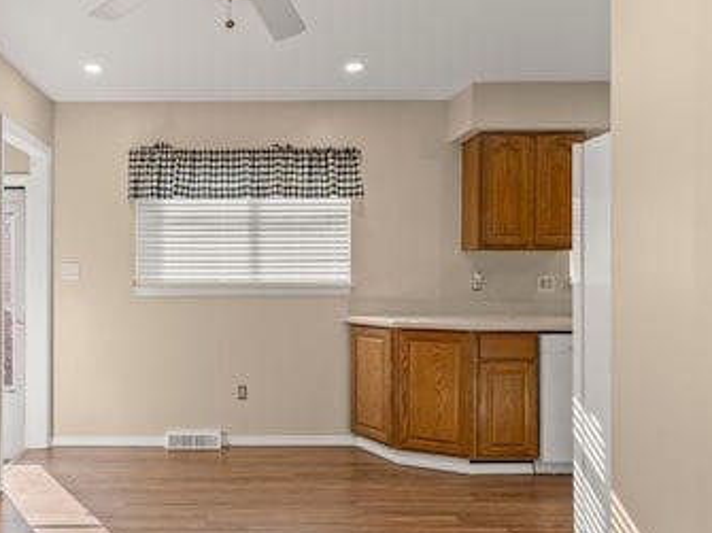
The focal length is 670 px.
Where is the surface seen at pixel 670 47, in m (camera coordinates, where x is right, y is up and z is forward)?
(0.97, 0.69, 2.36)

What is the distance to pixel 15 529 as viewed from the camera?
2.97 metres

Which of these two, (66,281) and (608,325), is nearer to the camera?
(608,325)

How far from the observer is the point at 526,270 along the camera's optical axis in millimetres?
5248

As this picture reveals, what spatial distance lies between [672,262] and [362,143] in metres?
3.00

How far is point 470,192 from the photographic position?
16.5 feet

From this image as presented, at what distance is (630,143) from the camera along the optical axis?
258 cm

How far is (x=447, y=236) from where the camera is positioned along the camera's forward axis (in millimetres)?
5141

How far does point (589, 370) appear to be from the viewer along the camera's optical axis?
3.06 metres

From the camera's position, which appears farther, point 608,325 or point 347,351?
point 347,351

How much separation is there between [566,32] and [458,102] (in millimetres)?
1221

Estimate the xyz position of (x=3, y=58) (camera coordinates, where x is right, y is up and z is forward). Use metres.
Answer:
(-2.02, 1.21, 3.56)

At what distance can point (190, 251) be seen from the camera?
478 cm

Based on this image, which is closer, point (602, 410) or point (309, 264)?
point (602, 410)

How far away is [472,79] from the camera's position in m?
4.64

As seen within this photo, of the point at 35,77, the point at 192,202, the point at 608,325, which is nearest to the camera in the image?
the point at 608,325

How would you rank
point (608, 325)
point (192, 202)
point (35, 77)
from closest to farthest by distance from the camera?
point (608, 325) < point (35, 77) < point (192, 202)

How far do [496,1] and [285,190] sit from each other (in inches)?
79.8

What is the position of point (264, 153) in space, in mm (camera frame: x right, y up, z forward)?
(-676, 817, 4813)

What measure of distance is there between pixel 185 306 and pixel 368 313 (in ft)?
4.43

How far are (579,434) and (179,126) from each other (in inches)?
130

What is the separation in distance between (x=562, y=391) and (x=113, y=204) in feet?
10.8

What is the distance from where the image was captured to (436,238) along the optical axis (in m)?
5.13
